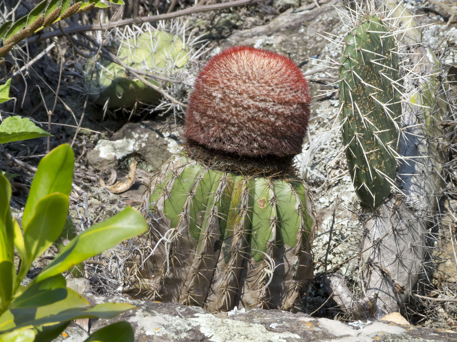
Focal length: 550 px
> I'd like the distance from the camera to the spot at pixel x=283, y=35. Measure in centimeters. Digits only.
92.4
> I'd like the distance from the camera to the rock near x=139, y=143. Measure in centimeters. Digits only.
81.0
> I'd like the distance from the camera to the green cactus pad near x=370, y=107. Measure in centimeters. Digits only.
55.8
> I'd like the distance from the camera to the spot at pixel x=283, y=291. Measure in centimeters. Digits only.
55.2
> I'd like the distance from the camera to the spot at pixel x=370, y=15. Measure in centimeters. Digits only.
56.3
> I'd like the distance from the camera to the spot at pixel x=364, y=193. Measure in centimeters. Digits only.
59.0
